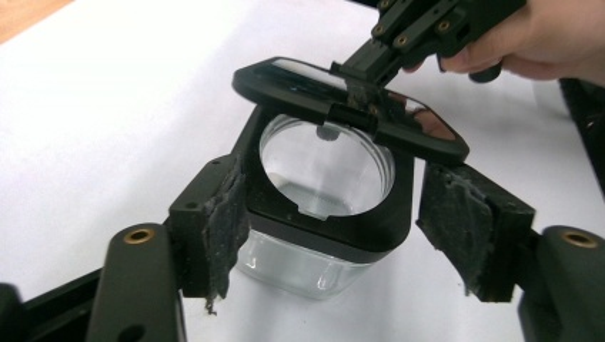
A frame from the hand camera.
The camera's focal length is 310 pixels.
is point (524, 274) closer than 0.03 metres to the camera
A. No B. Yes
A. No
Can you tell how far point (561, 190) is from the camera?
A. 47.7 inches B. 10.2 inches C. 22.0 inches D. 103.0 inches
B. 10.2 inches
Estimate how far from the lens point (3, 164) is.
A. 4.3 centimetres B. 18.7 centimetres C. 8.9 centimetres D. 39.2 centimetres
B. 18.7 centimetres
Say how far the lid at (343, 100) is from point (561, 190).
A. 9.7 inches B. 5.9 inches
A. 9.7 inches
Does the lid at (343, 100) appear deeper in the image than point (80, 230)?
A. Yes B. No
B. No
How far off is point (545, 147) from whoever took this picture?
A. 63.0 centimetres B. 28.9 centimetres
B. 28.9 centimetres
